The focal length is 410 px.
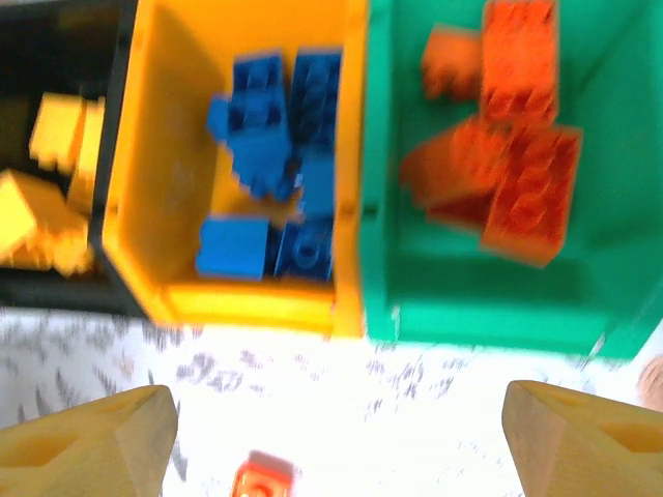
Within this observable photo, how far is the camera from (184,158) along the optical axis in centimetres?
23.4

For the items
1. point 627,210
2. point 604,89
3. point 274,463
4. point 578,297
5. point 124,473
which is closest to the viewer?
point 124,473

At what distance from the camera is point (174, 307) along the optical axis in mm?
218

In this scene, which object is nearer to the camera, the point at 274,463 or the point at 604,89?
the point at 604,89

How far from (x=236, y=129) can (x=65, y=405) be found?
0.22 metres

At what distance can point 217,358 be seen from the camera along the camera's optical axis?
9.99 inches

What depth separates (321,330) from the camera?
20.7 centimetres

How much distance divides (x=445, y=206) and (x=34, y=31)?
0.26 meters

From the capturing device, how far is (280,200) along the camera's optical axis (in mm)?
251

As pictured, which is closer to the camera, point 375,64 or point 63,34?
point 375,64

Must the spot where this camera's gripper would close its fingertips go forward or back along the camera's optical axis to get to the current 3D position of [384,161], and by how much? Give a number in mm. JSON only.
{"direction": "forward", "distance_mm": 73}

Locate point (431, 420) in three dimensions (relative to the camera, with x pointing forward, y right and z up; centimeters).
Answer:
(22.2, 5.3, -9.5)

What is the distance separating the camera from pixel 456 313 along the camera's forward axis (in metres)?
0.18

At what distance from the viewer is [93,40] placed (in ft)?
0.81

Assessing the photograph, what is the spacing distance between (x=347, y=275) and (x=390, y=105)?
0.07 metres

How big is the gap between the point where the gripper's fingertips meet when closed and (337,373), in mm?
148

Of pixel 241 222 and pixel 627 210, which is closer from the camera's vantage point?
pixel 627 210

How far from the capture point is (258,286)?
21.2cm

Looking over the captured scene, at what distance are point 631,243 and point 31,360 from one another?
36.6cm

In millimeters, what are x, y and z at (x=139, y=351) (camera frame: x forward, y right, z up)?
(266, -129, -68)

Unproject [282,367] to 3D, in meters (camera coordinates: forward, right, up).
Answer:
(0.244, -0.032, -0.072)

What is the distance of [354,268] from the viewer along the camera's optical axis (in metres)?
0.17

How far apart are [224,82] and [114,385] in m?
0.21

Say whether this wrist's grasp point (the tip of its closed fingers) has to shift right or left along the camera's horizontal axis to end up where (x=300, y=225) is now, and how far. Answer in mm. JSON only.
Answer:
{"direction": "left", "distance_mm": 20}

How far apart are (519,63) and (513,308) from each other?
0.371ft

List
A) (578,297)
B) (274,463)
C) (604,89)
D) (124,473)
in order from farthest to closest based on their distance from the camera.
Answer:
(274,463) → (578,297) → (604,89) → (124,473)

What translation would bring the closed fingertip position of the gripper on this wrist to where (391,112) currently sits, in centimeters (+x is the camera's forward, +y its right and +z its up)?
(8.2, 2.3, 9.5)
